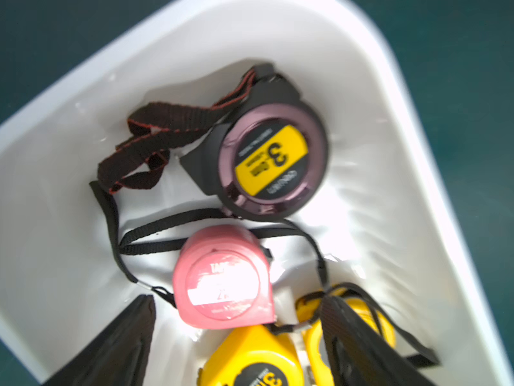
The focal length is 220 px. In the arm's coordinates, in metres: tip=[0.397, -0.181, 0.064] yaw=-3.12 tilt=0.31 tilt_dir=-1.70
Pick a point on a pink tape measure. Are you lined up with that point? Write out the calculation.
Pink tape measure: at (222, 279)
Going straight down, the gripper lands at: (237, 279)
Gap right in the picture ≈ -0.008 m
Gap up in the picture ≈ 0.000 m
Picture right, in the arm's axes = (cos(yaw), sin(yaw)) = (cos(-3.12), sin(-3.12)) = (-1.000, -0.022)
Picture up, in the arm's axes = (-sin(yaw), cos(yaw)) = (0.022, -1.000)
Move = gap right × picture right + gap up × picture up = -0.008 × (-1.000, -0.022) + 0.000 × (0.022, -1.000) = (0.008, 0.000) m
Target = tip + move = (0.397, -0.181) + (0.008, 0.000) = (0.405, -0.181) m
Length of the move = √(0.008² + 0.000²) = 0.008 m
Lined up (within 0.02 m)? 0.008 < 0.02, so yes
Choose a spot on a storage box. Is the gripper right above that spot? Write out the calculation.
Storage box: at (1, 174)
Going straight down, the gripper lands at: (237, 279)
Gap right in the picture ≈ -0.084 m
Gap up in the picture ≈ 0.058 m
Picture right, in the arm's axes = (cos(yaw), sin(yaw)) = (cos(-3.12), sin(-3.12)) = (-1.000, -0.022)
Picture up, in the arm's axes = (-sin(yaw), cos(yaw)) = (0.022, -1.000)
Move = gap right × picture right + gap up × picture up = -0.084 × (-1.000, -0.022) + 0.058 × (0.022, -1.000) = (0.085, -0.056) m
Target = tip + move = (0.397, -0.181) + (0.085, -0.056) = (0.482, -0.237) m
Length of the move = √(0.085² + (-0.056)²) = 0.102 m
Lined up (within 0.02 m)? 0.102 ≥ 0.02, so no
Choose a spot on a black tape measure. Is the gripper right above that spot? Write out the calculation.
Black tape measure: at (271, 160)
Going straight down, the gripper lands at: (237, 279)
Gap right in the picture ≈ 0.015 m
Gap up in the picture ≈ 0.061 m
Picture right, in the arm's axes = (cos(yaw), sin(yaw)) = (cos(-3.12), sin(-3.12)) = (-1.000, -0.022)
Picture up, in the arm's axes = (-sin(yaw), cos(yaw)) = (0.022, -1.000)
Move = gap right × picture right + gap up × picture up = 0.015 × (-1.000, -0.022) + 0.061 × (0.022, -1.000) = (-0.014, -0.061) m
Target = tip + move = (0.397, -0.181) + (-0.014, -0.061) = (0.383, -0.242) m
Length of the move = √((-0.014)² + (-0.061)²) = 0.063 m
Lined up (within 0.02 m)? 0.063 ≥ 0.02, so no
